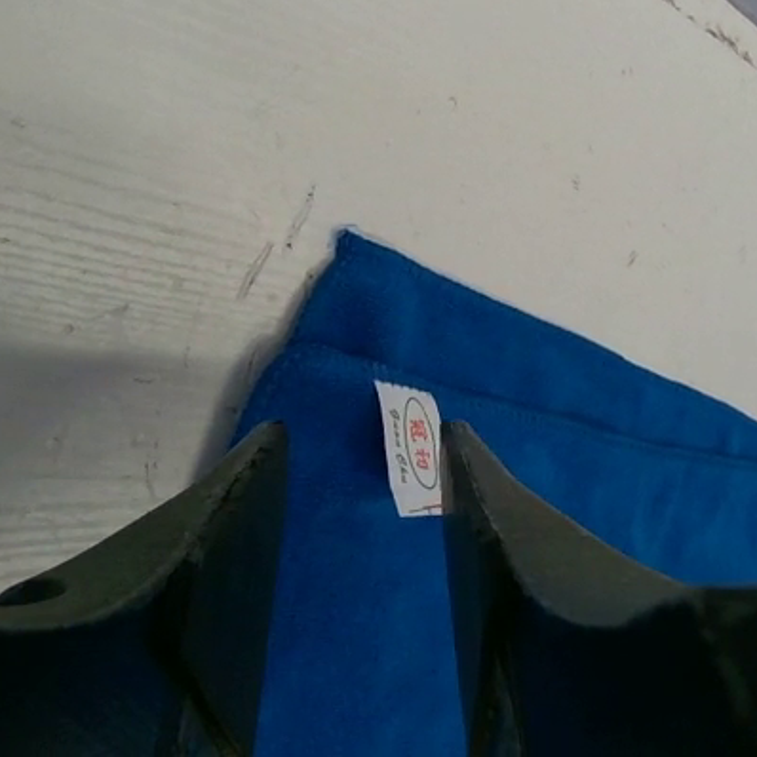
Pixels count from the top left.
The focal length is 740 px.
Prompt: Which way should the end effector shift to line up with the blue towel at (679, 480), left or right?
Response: Right

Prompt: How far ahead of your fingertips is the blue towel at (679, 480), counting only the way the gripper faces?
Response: About 7.3 centimetres

